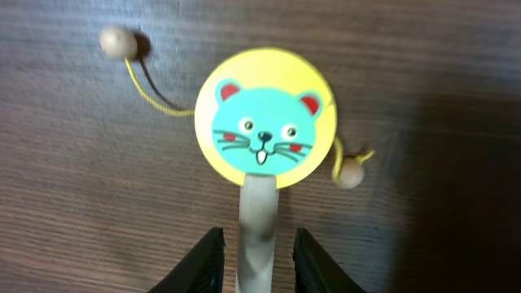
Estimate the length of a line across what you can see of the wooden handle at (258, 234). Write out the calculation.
True size ≈ 1.3 cm
Edges: (239, 233), (274, 235)
Apparent size = √((274 − 239)² + (235 − 233)²) = 35 px
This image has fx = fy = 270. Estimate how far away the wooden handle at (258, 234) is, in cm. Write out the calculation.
Depth = focal length × true size ÷ apparent size = 270 × 1.3 ÷ 35 = 10.0 cm
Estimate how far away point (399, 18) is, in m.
0.093
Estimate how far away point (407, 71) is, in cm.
9.7
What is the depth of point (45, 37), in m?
0.099
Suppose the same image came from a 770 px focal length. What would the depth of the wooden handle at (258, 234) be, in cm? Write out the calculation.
Depth = focal length × true size ÷ apparent size = 770 × 1.3 ÷ 35 = 28.6 cm
